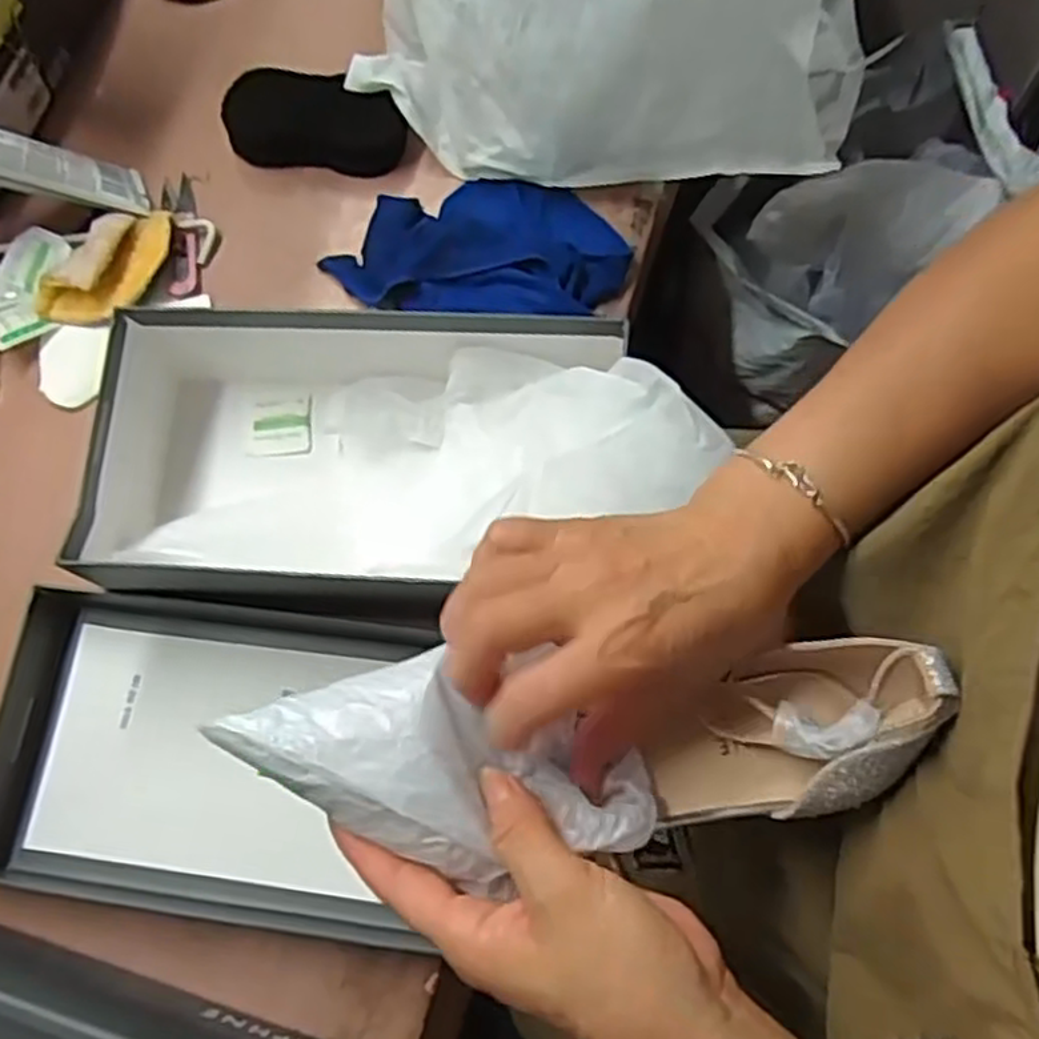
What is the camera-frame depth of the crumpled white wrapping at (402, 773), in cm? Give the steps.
Opposite edges: (202, 727), (657, 819)
Physical size across the line of sight ~ 17.5 cm
Size in pixels = sqrt((657 - 202)**2 + (819 - 727)**2) = 464 px
Focal length ~ 890 px
Distance = focal length * physical size / size in pixels = 890 * 17.5 / 464 = 33.6 cm
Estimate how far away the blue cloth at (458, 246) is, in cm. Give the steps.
Opposite edges: (319, 262), (629, 270)
Physical size across the line of sight ~ 20.8 cm
Size in pixels = sqrt((629 - 319)**2 + (270 - 262)**2) = 310 px
Distance = focal length * physical size / size in pixels = 890 * 20.8 / 310 = 59.7 cm
